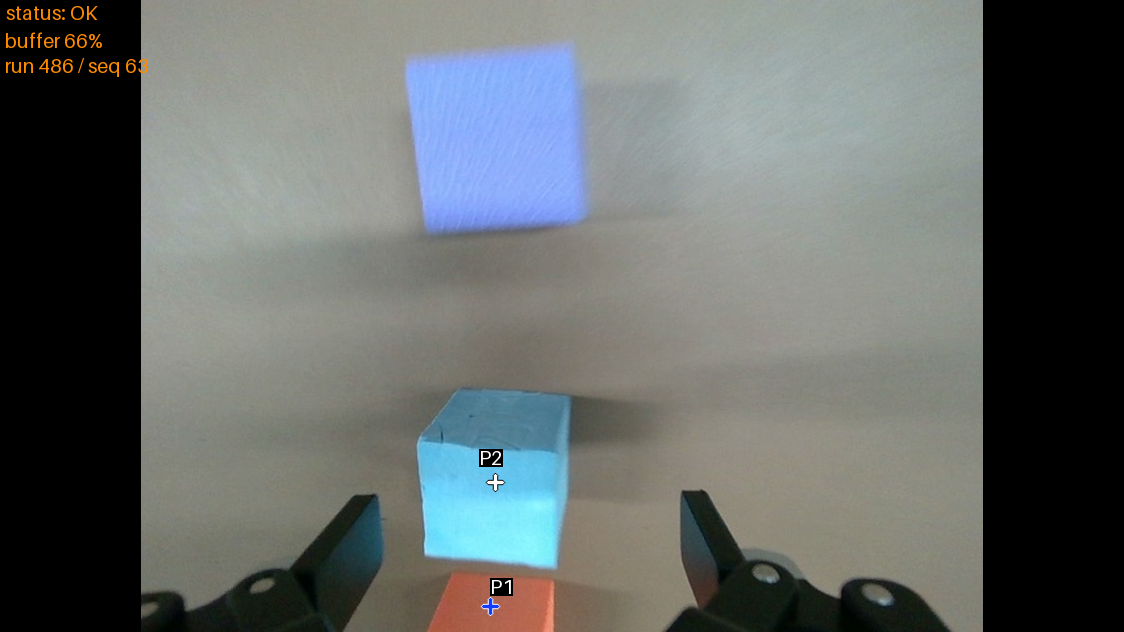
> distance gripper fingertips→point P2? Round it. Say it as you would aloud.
five centimetres
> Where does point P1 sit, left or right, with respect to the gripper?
left
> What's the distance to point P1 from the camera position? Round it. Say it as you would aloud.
twenty-nine centimetres
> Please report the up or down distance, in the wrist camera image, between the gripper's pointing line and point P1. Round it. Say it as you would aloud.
twelve centimetres down
